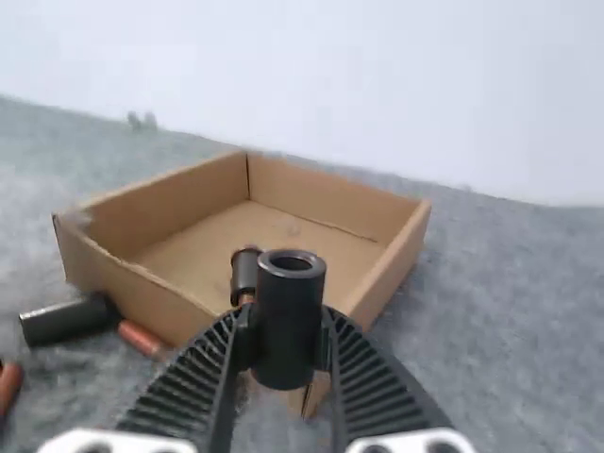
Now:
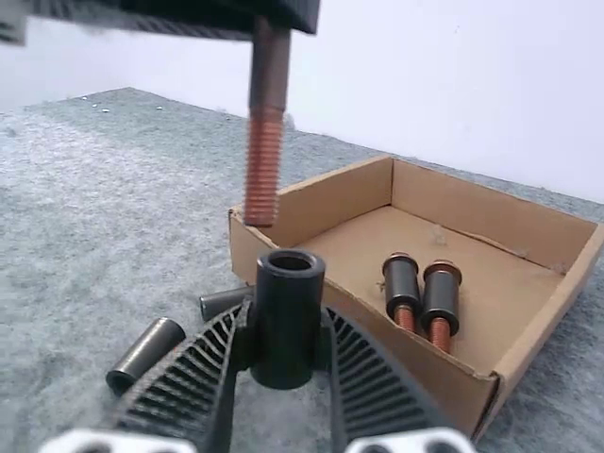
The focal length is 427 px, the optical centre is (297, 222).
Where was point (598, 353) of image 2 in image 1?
[424, 318]
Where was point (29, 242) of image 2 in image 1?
out of view
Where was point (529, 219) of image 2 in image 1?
[370, 203]
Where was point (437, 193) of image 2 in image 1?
[290, 185]
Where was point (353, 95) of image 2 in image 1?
[214, 92]
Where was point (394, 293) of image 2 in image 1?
[238, 284]
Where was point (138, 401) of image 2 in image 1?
on the gripper
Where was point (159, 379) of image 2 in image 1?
on the gripper
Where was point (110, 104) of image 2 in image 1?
out of view
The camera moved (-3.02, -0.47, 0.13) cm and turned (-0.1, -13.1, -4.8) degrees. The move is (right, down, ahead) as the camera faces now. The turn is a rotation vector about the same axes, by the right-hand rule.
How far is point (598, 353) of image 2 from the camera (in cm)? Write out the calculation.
In image 1: (424, 318)
Lens distortion: small
Corrected for the turn = (424, 318) rotated by (0.1, 13.1, 4.8) degrees = (530, 342)
Disparity in x = 530 - 598 = -68 px
Pixels from centre = 530 - 297 = 233 px
Depth = (focal length * move right - pixels from centre * move ahead) / disparity = (427 * (-3.02) - 233 * 0.13) / (-68) = (-1289.54 - 30.29) / (-68) = -1319.83 / (-68) = 19.4 cm
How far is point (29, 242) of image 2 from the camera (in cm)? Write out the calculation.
In image 1: out of view, so can't triangulate
Depth ~ 26.5 cm
